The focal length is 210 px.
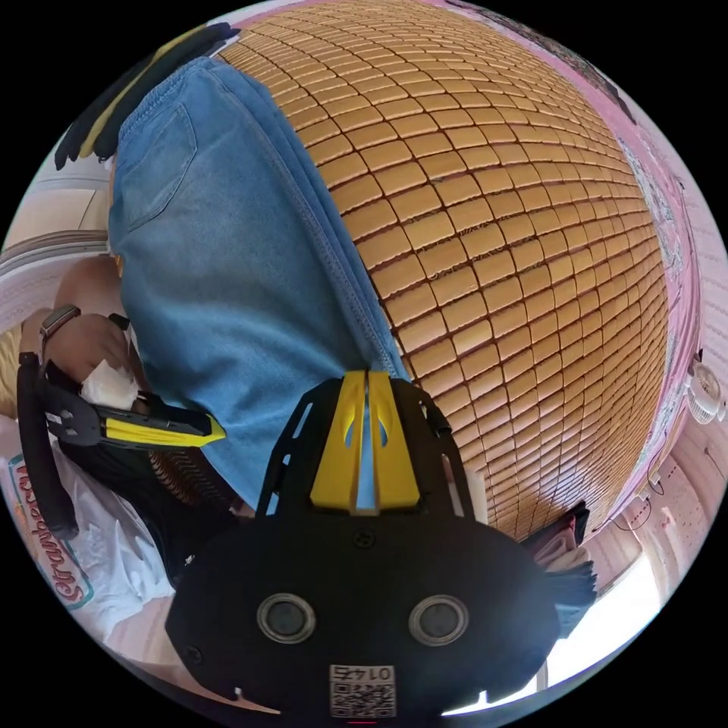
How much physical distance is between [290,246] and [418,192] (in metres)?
0.110

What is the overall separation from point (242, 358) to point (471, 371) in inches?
8.11

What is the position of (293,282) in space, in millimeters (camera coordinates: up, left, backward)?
(64, 50, -143)

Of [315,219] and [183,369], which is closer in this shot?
[315,219]

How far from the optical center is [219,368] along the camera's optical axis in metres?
0.170

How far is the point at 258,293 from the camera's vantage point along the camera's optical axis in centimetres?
14.4

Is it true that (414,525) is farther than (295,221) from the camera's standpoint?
No

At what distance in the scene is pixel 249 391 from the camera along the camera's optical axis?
6.98 inches

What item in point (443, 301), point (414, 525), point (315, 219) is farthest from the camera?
point (443, 301)

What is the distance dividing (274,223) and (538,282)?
0.765 feet

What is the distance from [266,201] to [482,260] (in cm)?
17.6

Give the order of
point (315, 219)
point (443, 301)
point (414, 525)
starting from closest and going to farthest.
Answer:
point (414, 525), point (315, 219), point (443, 301)

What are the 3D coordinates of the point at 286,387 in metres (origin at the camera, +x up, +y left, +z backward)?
(-0.015, 0.064, -0.174)

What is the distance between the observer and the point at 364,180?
0.127 metres

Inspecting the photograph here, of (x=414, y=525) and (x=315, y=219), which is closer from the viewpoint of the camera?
(x=414, y=525)

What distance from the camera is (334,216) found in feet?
0.413

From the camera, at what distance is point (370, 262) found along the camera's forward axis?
14.9cm

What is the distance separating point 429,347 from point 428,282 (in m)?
0.054

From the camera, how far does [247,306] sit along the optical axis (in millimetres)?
145

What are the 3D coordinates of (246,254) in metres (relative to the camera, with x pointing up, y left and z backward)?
(0.088, 0.088, -0.133)

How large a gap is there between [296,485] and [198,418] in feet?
0.575

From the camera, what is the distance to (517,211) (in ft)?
0.422

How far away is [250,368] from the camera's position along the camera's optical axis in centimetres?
16.9
